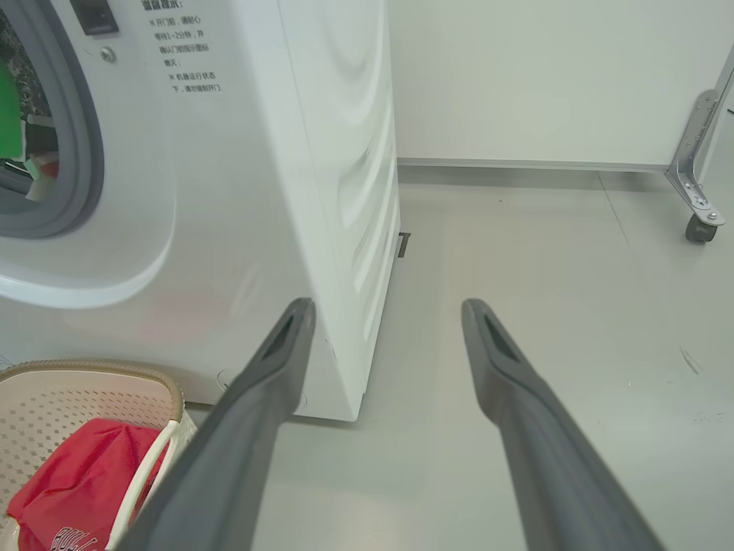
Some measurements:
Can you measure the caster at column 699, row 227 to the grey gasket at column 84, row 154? approx. 37.0 in
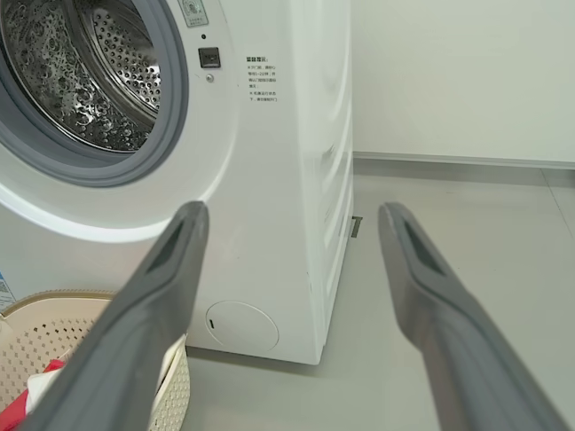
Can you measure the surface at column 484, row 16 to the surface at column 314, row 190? approx. 24.8 in
